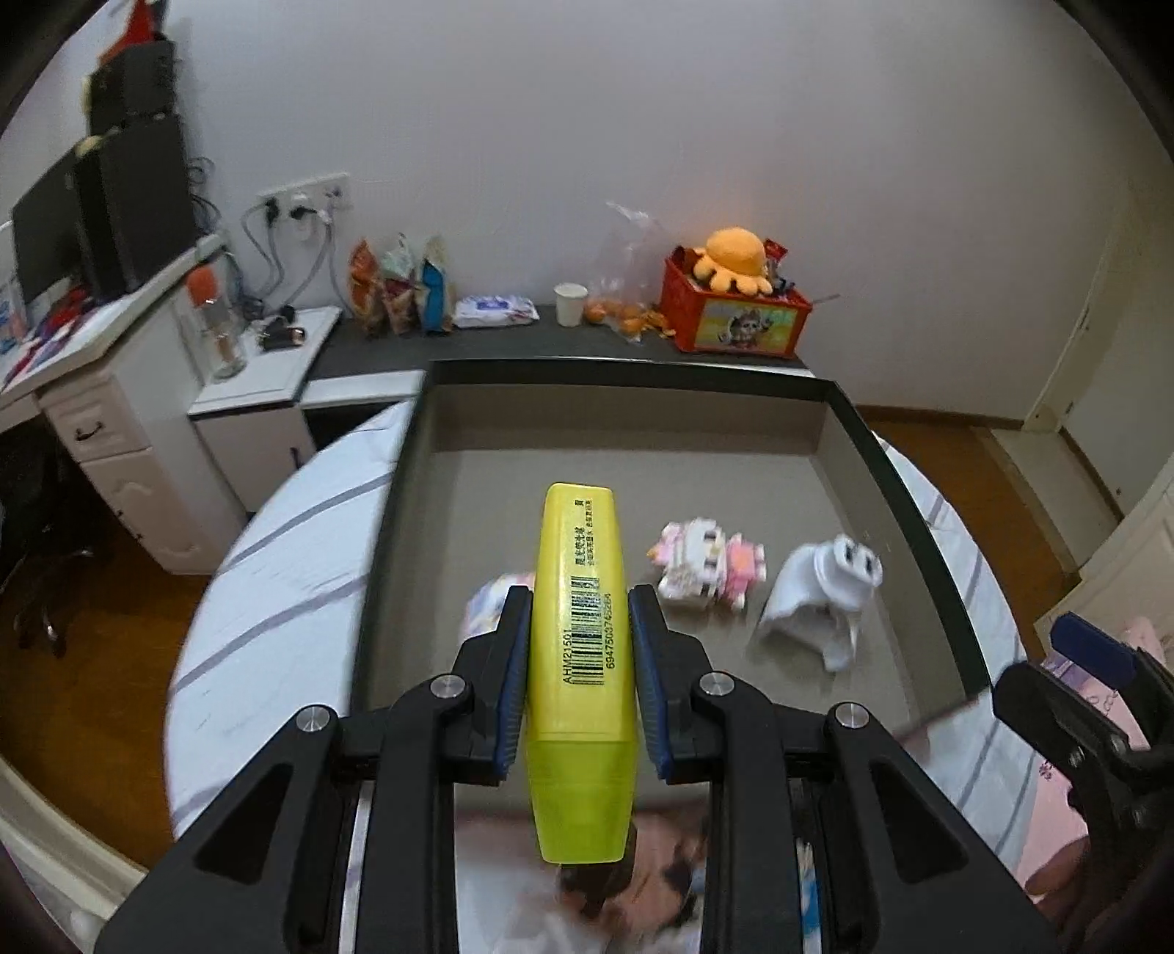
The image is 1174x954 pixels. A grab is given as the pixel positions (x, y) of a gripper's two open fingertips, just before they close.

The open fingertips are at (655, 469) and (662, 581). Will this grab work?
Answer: No

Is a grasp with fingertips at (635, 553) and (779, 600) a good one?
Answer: No

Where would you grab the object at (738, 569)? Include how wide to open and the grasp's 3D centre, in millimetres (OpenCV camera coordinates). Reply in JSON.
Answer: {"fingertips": [[683, 513], [703, 642]], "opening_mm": 79, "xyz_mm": [61, 47, 229]}

